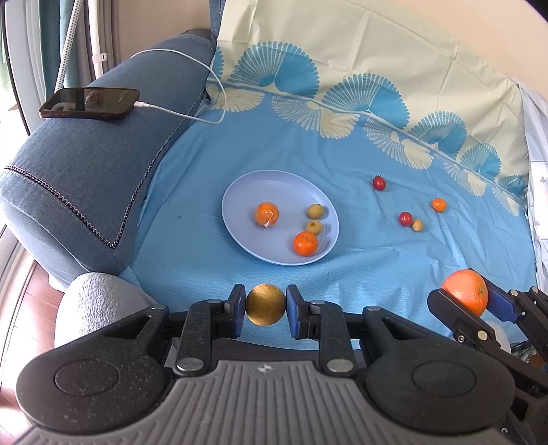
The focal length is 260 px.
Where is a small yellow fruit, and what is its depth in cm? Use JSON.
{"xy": [265, 302], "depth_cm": 12.9}
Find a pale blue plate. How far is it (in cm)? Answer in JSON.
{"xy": [284, 189], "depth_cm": 46.4}
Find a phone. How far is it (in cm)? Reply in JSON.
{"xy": [90, 102], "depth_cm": 26.9}
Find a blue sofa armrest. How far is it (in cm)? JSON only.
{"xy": [73, 189], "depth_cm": 22.4}
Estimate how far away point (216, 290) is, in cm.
32.9
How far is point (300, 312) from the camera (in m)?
0.101
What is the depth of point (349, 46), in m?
0.556
